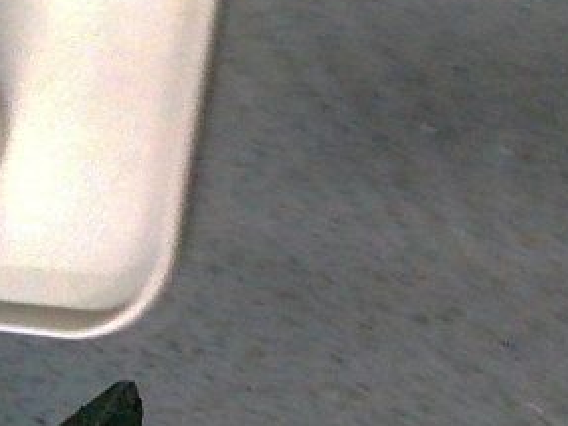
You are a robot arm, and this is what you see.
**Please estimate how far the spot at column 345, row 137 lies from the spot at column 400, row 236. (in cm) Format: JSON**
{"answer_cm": 4.4}

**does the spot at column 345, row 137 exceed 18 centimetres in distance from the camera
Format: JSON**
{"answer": true}

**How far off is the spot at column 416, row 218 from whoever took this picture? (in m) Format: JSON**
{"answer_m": 0.277}

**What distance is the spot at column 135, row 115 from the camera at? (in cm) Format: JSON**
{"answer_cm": 32.0}

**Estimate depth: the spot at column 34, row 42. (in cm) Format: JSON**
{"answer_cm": 34.3}

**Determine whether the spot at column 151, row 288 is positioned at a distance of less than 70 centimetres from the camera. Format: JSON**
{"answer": true}

